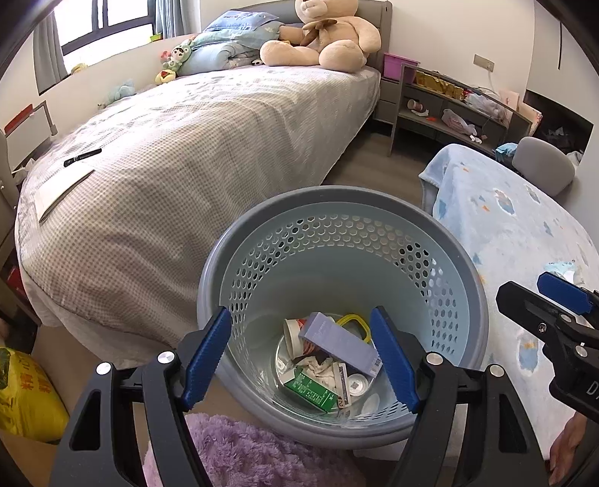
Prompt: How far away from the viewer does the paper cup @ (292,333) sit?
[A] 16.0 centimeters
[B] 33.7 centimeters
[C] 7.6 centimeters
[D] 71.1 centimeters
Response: B

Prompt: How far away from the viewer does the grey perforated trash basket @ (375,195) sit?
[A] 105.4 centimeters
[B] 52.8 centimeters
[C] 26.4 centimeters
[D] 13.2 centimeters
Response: C

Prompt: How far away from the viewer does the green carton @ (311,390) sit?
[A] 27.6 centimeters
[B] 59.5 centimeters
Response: A

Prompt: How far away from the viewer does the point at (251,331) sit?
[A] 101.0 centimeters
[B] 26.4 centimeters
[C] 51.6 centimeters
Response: B

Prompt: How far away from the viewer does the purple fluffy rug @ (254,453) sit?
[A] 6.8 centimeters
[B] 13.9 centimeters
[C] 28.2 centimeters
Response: B

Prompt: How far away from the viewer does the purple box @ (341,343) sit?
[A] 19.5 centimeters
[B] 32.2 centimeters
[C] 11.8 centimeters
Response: B

